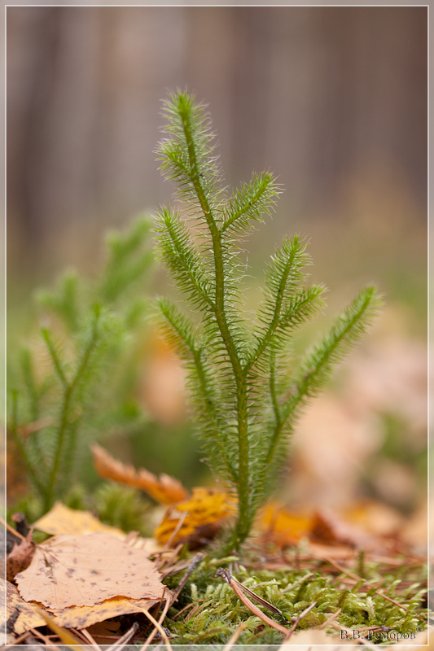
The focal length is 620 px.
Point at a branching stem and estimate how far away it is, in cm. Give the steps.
Pixel: (67, 413)
Opposite edges: (46, 508), (98, 311)
Span in pixels = sqrt((98 - 46)^2 + (508 - 311)^2) = 204 px
True span ≈ 6.1 cm
Depth = focal length * true span / span in pixels = 620 * 6.1 / 204 = 18.5 cm
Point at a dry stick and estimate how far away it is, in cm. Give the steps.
Pixel: (364, 582)
Opposite edges: (323, 557), (407, 609)
Span in pixels = sqrt((407 - 323)^2 + (609 - 557)^2) = 99 px
True span ≈ 2.7 cm
Depth = focal length * true span / span in pixels = 620 * 2.7 / 99 = 16.9 cm
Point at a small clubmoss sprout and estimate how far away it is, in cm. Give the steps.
Pixel: (221, 333)
Opposite edges: (189, 95), (241, 544)
Span in pixels = sqrt((241 - 189)^2 + (544 - 95)^2) = 452 px
True span ≈ 10.6 cm
Depth = focal length * true span / span in pixels = 620 * 10.6 / 452 = 14.5 cm
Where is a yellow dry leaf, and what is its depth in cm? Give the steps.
Pixel: (87, 572)
Opposite edges: (15, 577), (155, 570)
Span in pixels = sqrt((155 - 15)^2 + (577 - 570)^2) = 140 px
True span ≈ 3.3 cm
Depth = focal length * true span / span in pixels = 620 * 3.3 / 140 = 14.6 cm
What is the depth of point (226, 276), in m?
0.140
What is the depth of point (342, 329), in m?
0.154
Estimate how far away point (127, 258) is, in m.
0.235
